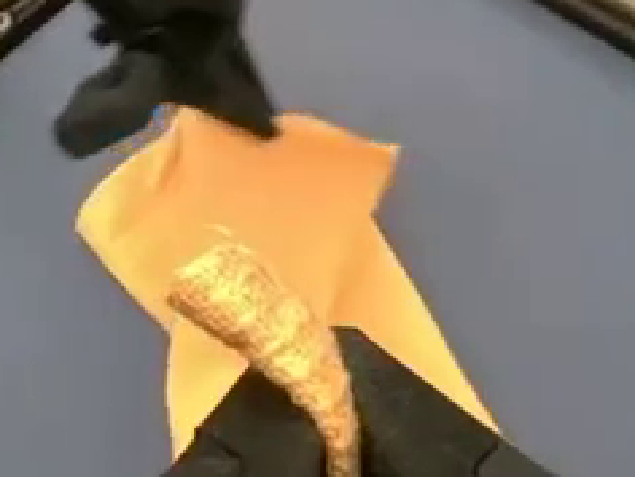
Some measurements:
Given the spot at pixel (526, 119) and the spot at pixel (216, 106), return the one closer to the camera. the spot at pixel (216, 106)
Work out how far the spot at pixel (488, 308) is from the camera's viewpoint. roughly 50.0 cm
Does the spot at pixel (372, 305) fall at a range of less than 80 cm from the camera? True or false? true
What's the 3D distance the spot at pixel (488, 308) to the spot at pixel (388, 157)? roughly 12.2 cm
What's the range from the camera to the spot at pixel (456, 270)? roughly 51.7 cm
